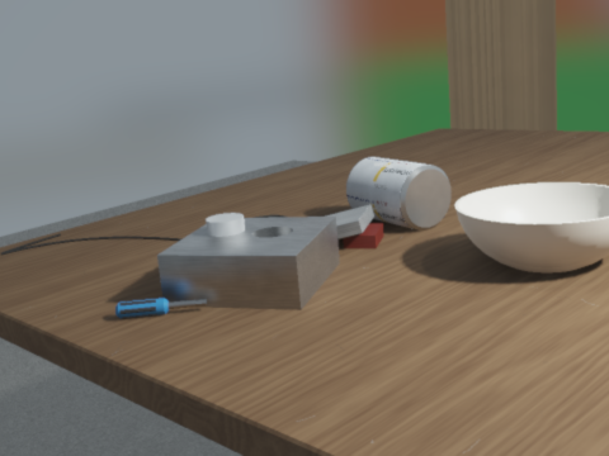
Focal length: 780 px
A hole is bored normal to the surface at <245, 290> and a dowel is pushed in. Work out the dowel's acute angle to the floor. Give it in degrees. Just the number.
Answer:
0
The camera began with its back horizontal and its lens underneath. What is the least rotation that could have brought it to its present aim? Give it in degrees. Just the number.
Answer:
76
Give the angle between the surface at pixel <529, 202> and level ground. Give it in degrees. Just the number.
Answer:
68
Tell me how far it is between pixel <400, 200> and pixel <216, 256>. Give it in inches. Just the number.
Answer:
10.3
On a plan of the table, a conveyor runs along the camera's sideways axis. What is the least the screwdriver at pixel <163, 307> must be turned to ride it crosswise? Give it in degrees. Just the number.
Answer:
88
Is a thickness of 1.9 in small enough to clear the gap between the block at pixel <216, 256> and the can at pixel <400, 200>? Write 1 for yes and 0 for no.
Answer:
1
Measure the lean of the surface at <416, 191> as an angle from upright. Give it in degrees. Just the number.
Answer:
0
